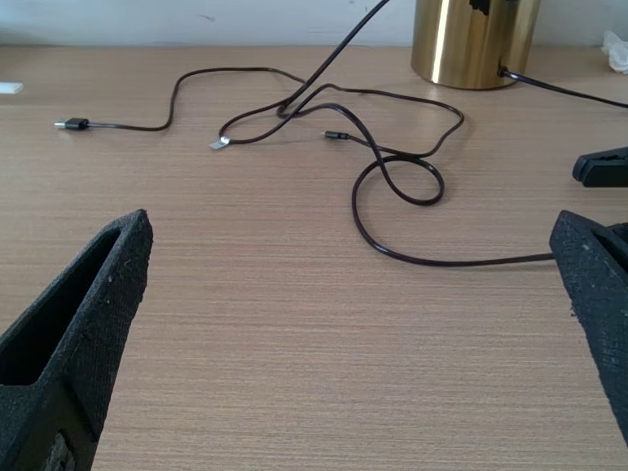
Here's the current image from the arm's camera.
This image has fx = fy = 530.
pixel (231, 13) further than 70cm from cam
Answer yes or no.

No.

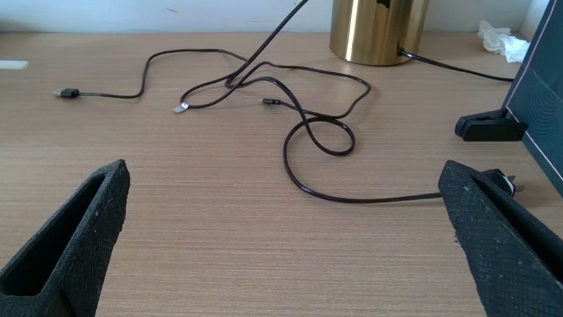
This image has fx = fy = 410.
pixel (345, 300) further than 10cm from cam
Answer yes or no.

Yes.

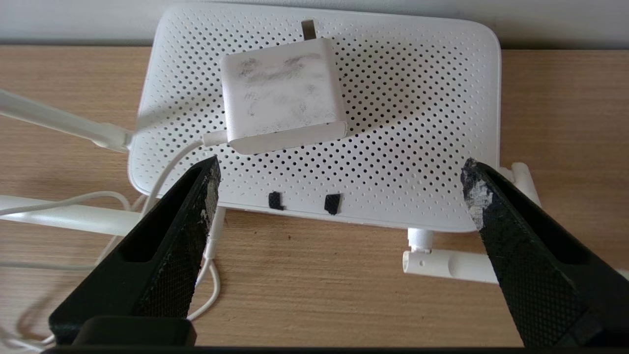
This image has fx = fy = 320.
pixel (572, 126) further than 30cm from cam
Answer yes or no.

No.

